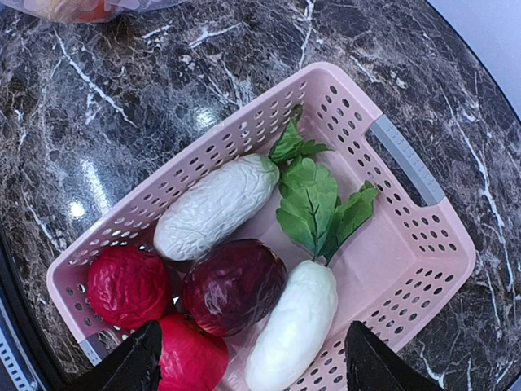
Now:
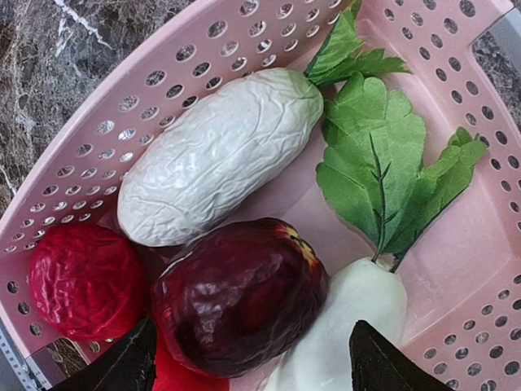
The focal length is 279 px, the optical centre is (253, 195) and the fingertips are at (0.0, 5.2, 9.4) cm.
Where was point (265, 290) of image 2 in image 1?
[254, 270]
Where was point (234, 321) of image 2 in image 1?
[238, 287]
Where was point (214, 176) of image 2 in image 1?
[222, 214]
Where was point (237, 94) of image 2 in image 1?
[234, 170]
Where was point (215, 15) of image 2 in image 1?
[226, 131]
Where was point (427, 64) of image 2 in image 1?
[343, 145]
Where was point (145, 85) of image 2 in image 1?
[188, 165]
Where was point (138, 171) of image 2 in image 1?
[175, 212]
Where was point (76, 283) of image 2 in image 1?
[134, 280]
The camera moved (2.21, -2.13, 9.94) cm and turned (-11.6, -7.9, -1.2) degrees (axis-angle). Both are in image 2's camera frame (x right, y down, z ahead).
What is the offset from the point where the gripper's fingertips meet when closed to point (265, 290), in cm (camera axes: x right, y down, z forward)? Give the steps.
Same point in image 1: (254, 270)
Lens distortion: small
Without the rotation = (254, 270) rotated by (11.6, 7.9, 1.2) degrees = (291, 213)
Disparity in y = 213 - 290 = -77 px
Pixels from centre = 213 - 195 = 18 px
Depth = (focal length * move down - pixels from centre * move ahead) / disparity = (279 * (-2.13) - 18 * 9.94) / (-77) = (-594.27 - 178.92) / (-77) = -773.19 / (-77) = 10.0 cm
Right of the camera = (x - centre x) * depth / focal length = (265 - 253) * 10.0 / 279 = 0.4 cm
Down from the camera = (y - centre y) * depth / focal length = (290 - 195) * 10.0 / 279 = 3.4 cm
From the fingertips = (right, down, depth) - fingertips = (0.4, 3.4, 10.0) - (0.0, 5.2, 9.4) = (0.4, -1.8, 0.6) cm
Between the fingers? maybe
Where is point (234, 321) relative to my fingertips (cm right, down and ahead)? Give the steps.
Same point in image 1: (238, 287)
Lens distortion: small
Without the rotation = (238, 287) rotated by (11.6, 7.9, 1.2) degrees = (275, 228)
Disparity in y = 228 - 321 = -93 px
Pixels from centre = 228 - 195 = 33 px
Depth = (focal length * move down - pixels from centre * move ahead) / disparity = (279 * (-2.13) - 33 * 9.94) / (-93) = (-594.27 - 328.02) / (-93) = -922.29 / (-93) = 9.9 cm
Right of the camera: about -0.7 cm
Down from the camera: about 4.8 cm
From the fingertips = (right, down, depth) - fingertips = (-0.7, 4.8, 9.9) - (0.0, 5.2, 9.4) = (-0.7, -0.4, 0.5) cm
Between the fingers? maybe
